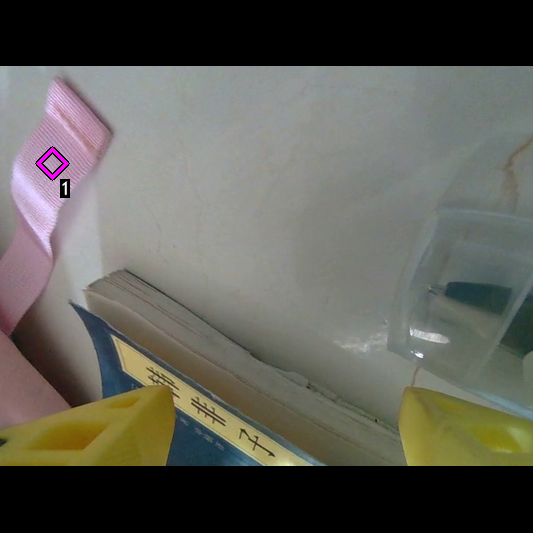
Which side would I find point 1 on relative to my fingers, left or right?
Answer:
Left
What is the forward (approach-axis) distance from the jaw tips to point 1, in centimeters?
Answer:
6.6 cm
